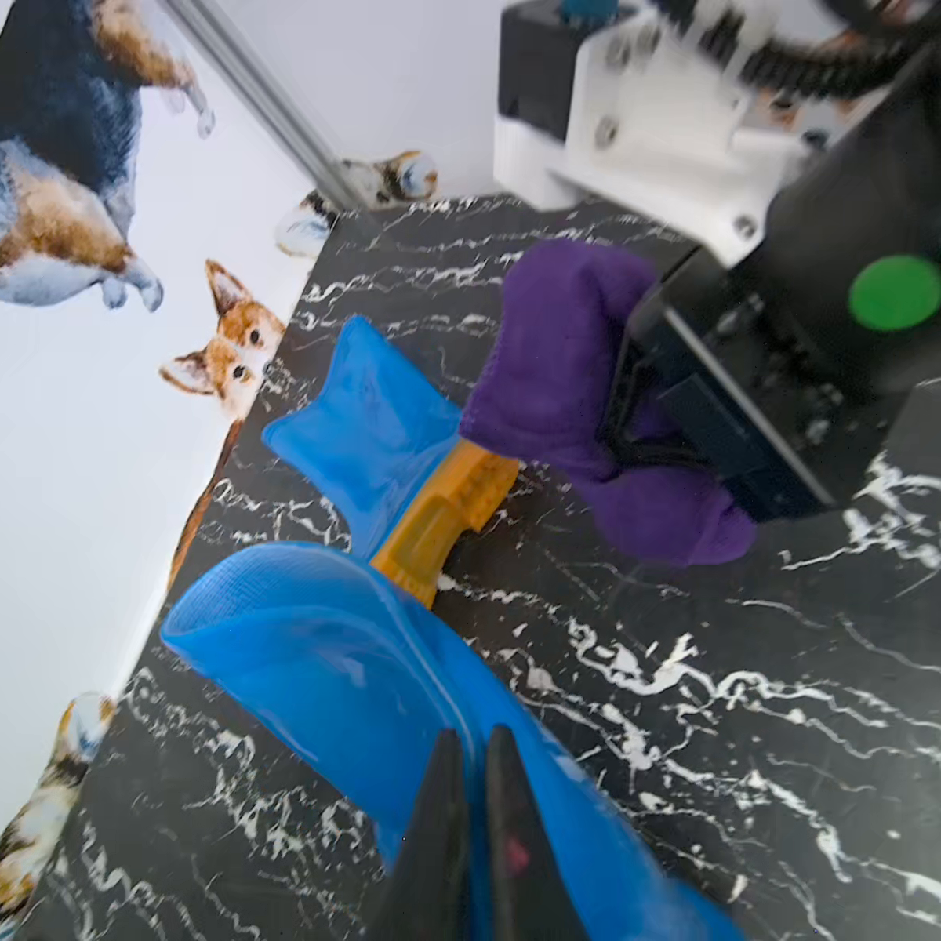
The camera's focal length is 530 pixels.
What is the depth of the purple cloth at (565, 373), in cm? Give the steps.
True size ≈ 12.4 cm
Endpoints: (520, 259), (638, 556)
Size in the image = √((638 − 520)² + (556 − 259)²) = 320 px
Depth = focal length × true size / size in the image = 530 × 12.4 / 320 = 20.5 cm
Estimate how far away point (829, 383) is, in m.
0.147
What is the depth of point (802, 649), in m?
0.307
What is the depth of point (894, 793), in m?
0.269
